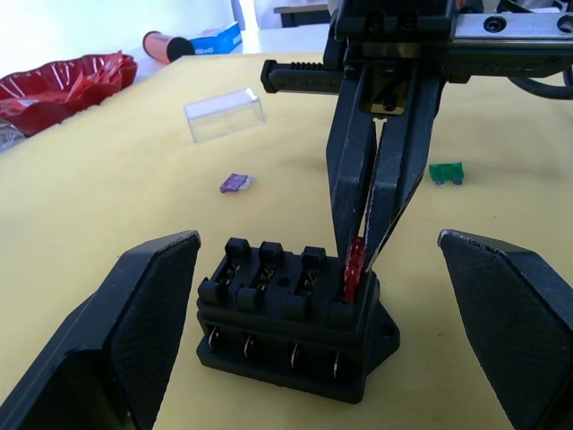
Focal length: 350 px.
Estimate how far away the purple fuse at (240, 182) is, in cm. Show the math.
Real span ≈ 2.1 cm
Edge pixels: (222, 184), (253, 181)
Span in the image = √((253 - 222)² + (184 - 181)²) = 31 px
Distance from the camera = focal length · real span / span in the image = 350 · 2.1 / 31 = 23.7 cm
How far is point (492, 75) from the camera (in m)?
0.121
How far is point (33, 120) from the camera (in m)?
0.413
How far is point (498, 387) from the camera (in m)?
0.072
